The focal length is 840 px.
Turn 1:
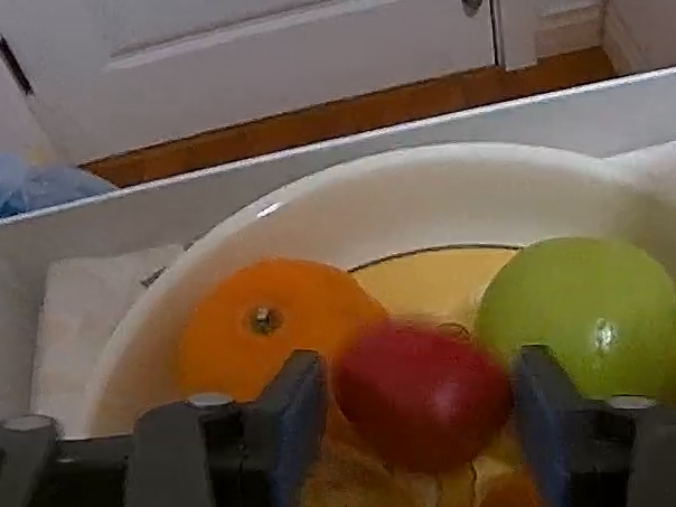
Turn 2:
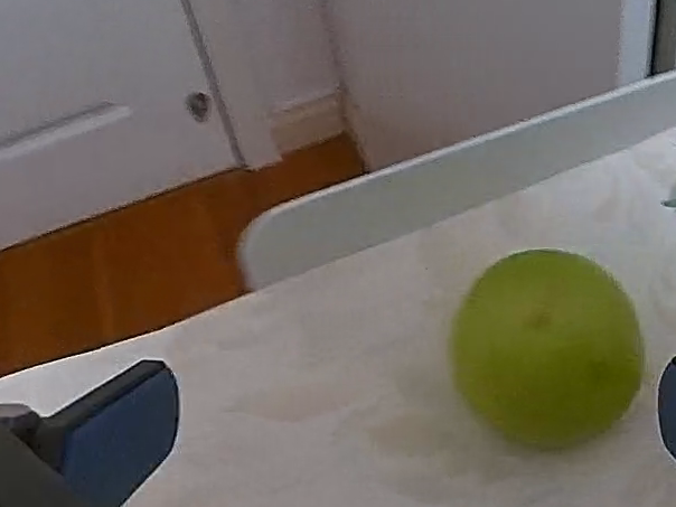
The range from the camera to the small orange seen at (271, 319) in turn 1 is 19.5 cm.
